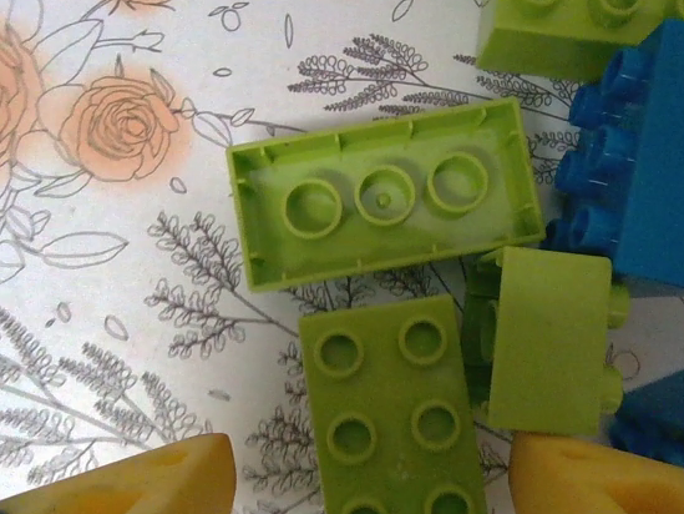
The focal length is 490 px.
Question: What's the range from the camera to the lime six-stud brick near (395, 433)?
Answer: 9.1 cm

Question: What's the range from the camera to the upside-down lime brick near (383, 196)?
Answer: 10.7 cm

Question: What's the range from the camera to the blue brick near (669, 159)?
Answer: 8.3 cm

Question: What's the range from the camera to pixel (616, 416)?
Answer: 10.6 cm

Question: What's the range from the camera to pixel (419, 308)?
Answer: 9.4 cm

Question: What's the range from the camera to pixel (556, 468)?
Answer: 7.1 cm

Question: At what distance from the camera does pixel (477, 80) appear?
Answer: 11.8 cm

